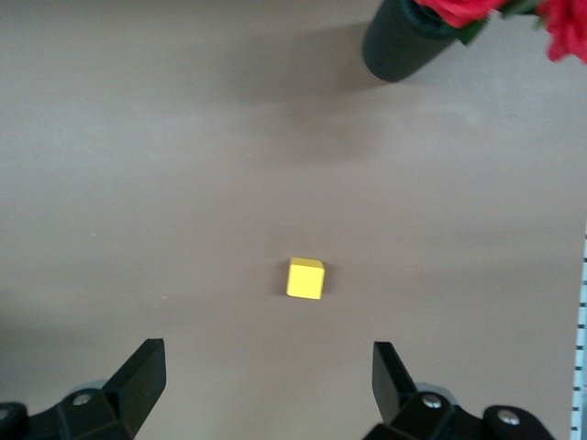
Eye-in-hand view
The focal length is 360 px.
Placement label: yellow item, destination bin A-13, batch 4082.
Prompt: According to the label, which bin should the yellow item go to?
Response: The yellow item should go to bin A-13.

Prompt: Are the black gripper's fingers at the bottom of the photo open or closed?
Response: They are open

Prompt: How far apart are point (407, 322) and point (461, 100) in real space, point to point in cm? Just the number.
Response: 36.8

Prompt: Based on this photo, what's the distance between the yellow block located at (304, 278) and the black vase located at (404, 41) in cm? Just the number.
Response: 33.7

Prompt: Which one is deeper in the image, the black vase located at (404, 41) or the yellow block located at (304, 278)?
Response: yellow block

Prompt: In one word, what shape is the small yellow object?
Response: Cube

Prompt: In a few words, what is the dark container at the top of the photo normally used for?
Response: Holding flowers

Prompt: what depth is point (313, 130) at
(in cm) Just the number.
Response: 54.9

